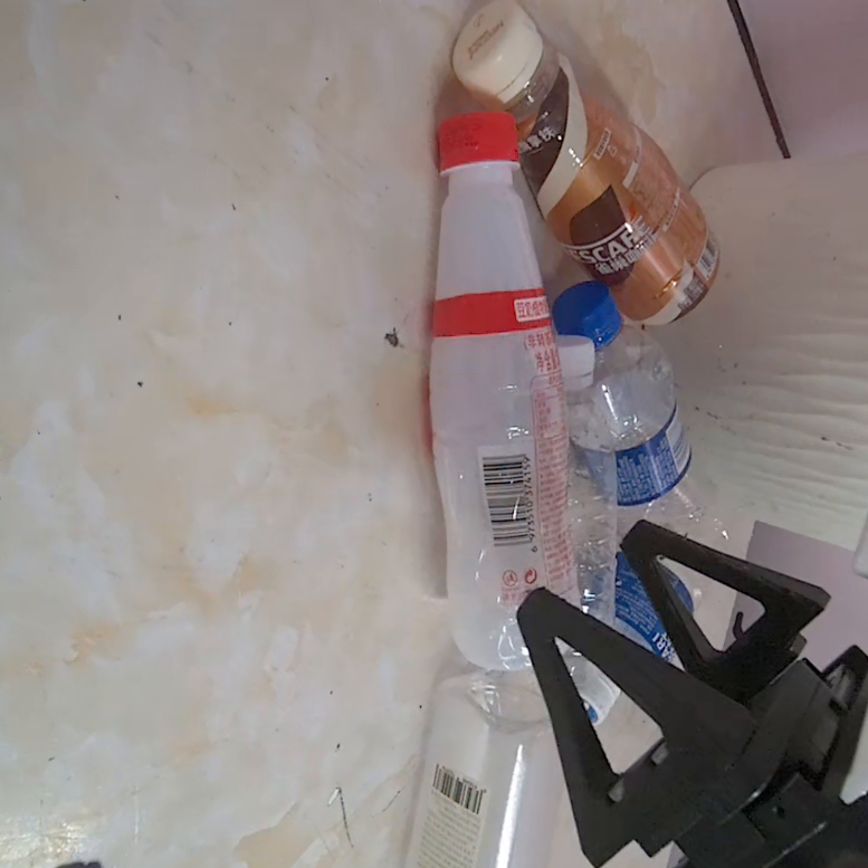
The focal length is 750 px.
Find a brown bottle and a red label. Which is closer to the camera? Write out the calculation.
Brown bottle: at (620, 213), depth ≈ 32.2 cm
Red label: at (508, 311), depth ≈ 28.2 cm
Compare the depths: 28.2 < 32.2
Answer: red label
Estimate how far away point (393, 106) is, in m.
0.272
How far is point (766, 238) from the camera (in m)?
0.428
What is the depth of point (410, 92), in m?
0.277
